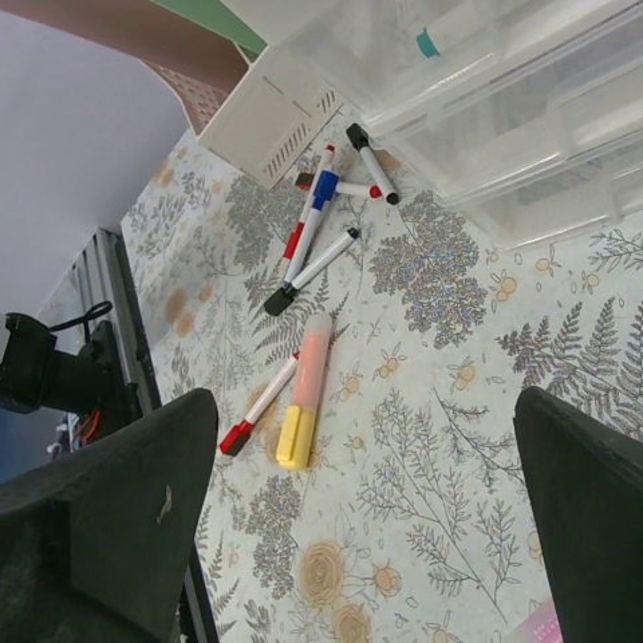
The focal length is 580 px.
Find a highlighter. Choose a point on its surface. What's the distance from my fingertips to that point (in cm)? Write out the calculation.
Where the fingertips would meet: at (365, 399), depth ≈ 14.9 cm
Highlighter: at (298, 429), depth ≈ 41.8 cm
Ahead = object depth - fingertip depth = 41.8 - 14.9 = 26.9 cm
Right of the fingertips ≈ -5.0 cm
Down from the fingertips ≈ 5.5 cm
Distance = √(ahead² + right² + down²) = √(26.9² + (-5.0)² + 5.5²) = 27.9 cm
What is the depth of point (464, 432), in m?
0.346
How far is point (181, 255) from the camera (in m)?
0.659
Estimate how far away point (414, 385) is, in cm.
38.2
